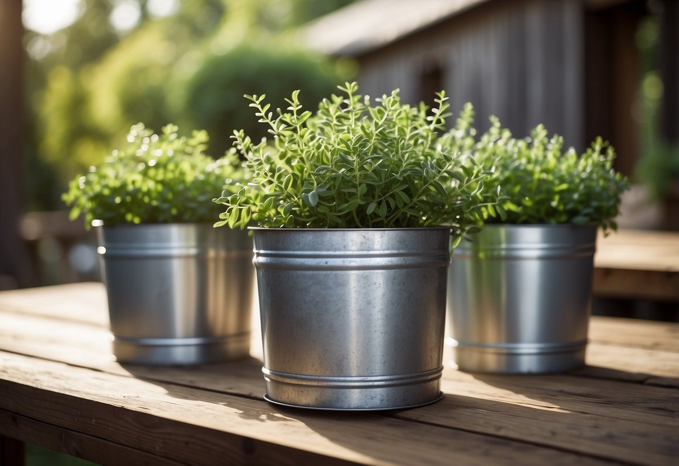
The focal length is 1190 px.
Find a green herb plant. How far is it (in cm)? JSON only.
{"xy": [355, 168], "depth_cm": 99.5}
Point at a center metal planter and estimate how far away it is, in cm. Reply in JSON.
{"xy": [352, 316], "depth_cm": 99.1}
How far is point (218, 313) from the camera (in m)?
1.25
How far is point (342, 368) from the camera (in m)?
1.00
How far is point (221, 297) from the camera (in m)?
1.24
